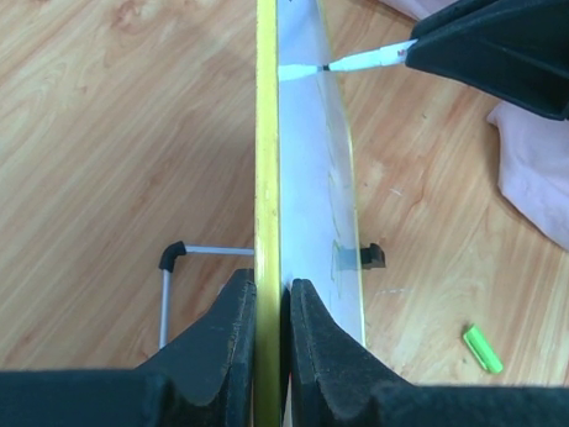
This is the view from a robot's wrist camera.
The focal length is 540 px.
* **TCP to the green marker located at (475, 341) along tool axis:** 12.1 centimetres
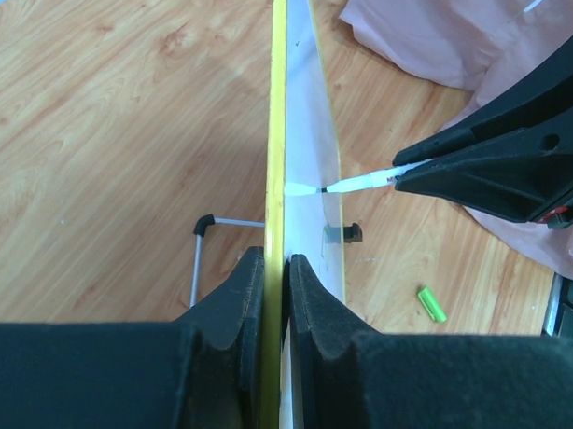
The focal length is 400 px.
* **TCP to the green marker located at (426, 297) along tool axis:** 12.7 centimetres
